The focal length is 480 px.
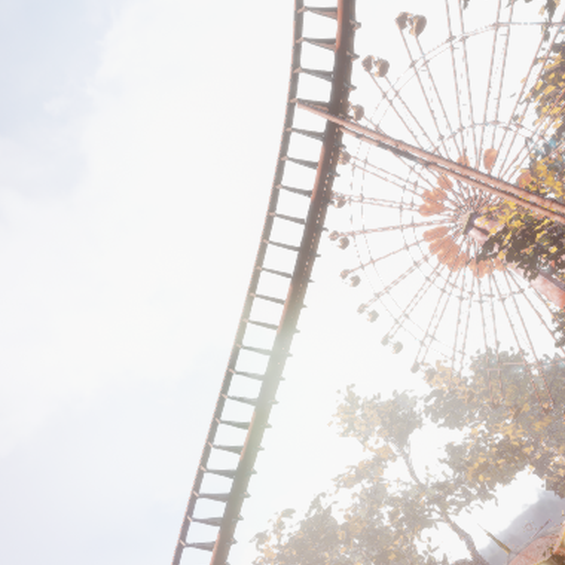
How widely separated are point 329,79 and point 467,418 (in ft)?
249

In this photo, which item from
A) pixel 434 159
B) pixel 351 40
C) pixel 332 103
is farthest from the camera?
pixel 351 40

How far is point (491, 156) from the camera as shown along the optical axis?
165 ft

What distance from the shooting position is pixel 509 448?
5766 cm

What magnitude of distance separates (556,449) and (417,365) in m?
32.1

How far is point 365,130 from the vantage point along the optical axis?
1379 centimetres

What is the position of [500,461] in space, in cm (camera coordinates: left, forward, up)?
(-2851, 6223, -2400)

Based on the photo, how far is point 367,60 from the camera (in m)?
57.4

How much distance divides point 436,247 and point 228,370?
43.9 metres

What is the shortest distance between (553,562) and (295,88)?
573 inches

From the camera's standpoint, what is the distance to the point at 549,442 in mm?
75671

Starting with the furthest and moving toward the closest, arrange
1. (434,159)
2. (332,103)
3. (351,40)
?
(351,40) → (332,103) → (434,159)

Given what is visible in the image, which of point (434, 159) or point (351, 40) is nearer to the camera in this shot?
point (434, 159)

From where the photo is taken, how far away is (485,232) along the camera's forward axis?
1946 inches

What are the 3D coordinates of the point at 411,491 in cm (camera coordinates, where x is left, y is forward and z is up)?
(-1691, 6126, -2801)

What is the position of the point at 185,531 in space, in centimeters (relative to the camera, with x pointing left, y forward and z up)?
(345, 1556, -883)

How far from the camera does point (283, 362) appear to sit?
17231mm

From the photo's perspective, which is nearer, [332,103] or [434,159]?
[434,159]

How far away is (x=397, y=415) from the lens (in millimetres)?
68331

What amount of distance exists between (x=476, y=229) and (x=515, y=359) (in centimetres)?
4076

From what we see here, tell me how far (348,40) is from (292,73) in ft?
8.42

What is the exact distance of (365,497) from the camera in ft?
210
